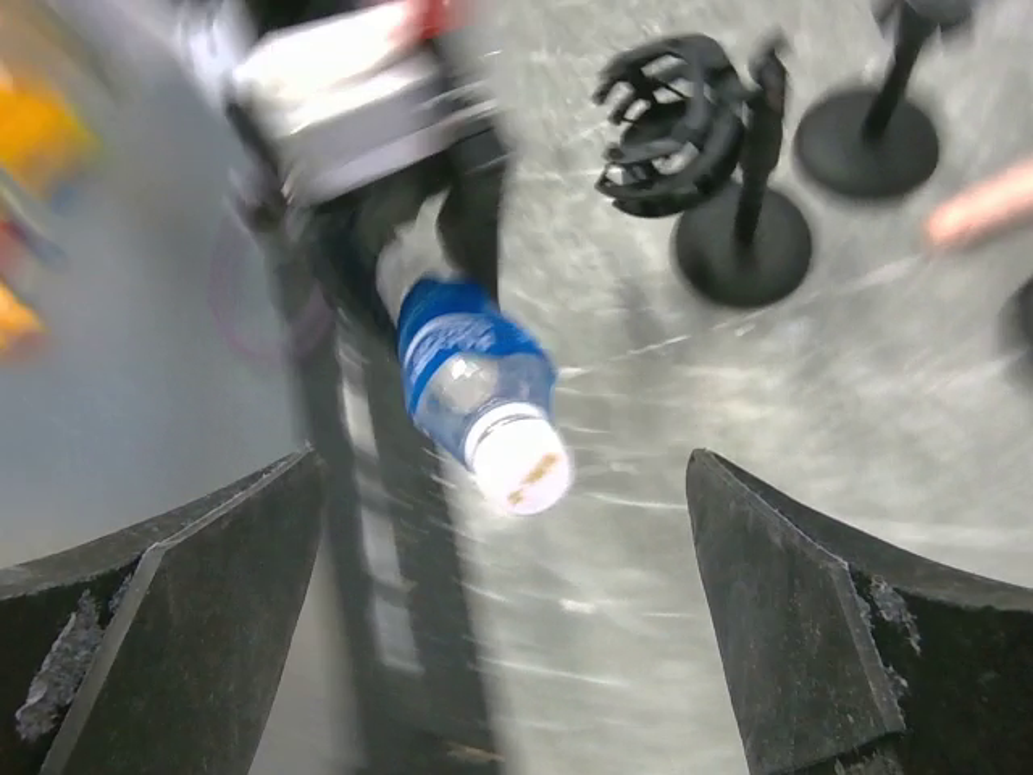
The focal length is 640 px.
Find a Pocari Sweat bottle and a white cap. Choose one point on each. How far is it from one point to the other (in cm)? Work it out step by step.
Pocari Sweat bottle: pixel (478, 378), depth ≈ 21.6 cm
White cap: pixel (518, 459), depth ≈ 19.8 cm
Offset across the image ≈ 2.9 cm
Depth offset = 21.6 - 19.8 = 1.8 cm
Total distance = √(offset across the image² + depth offset²) = √(2.9² + 1.8²) = 3.4 cm
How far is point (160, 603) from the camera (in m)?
0.084
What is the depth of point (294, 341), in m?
0.570
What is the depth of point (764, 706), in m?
0.100
